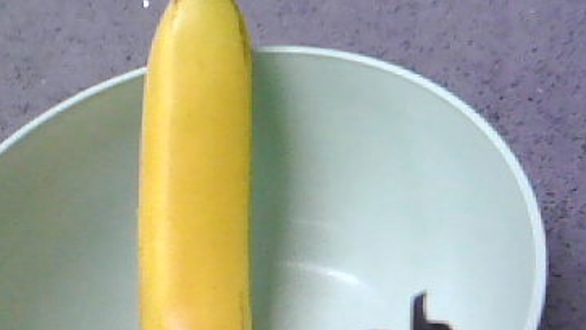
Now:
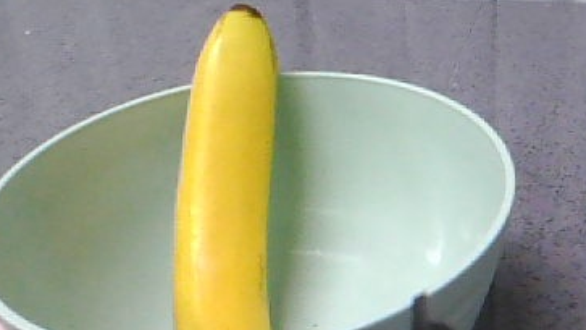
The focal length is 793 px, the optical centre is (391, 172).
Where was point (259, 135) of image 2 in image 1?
[232, 147]
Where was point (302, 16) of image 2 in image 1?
out of view
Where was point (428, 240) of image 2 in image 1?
[436, 254]
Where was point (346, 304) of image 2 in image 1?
[342, 318]
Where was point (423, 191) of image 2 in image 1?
[431, 199]
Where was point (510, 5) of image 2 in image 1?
out of view
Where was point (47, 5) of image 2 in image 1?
out of view
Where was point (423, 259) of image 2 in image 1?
[430, 275]
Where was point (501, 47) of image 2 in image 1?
out of view
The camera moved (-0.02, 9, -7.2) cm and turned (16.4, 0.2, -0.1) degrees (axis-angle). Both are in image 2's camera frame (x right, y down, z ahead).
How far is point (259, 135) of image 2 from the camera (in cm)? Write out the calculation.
Match in image 1: (232, 147)
Lens distortion: small
Without the rotation = (232, 147) rotated by (-16.4, -0.2, 0.1) degrees = (224, 378)
Parallax in y = 378 - 135 = 243 px
Pixels from centre = 378 - 172 = 206 px
Depth = (focal length * move down - pixels from centre * move ahead) / parallax = (793 * 9 - 206 * (-7.2)) / 243 = (7137 - (-1483.2)) / 243 = 8620.2 / 243 = 35.5 cm
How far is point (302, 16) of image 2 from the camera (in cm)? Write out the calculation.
Match in image 1: out of view, so can't triangulate
Depth by eye ≈ 74.5 cm
